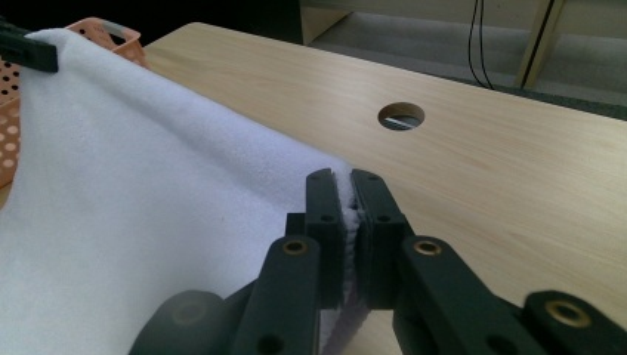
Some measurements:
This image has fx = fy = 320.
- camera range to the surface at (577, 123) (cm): 30
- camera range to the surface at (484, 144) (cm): 30
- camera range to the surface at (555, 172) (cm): 27
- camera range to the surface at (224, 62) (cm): 52
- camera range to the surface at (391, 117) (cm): 36
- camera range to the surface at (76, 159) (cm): 24
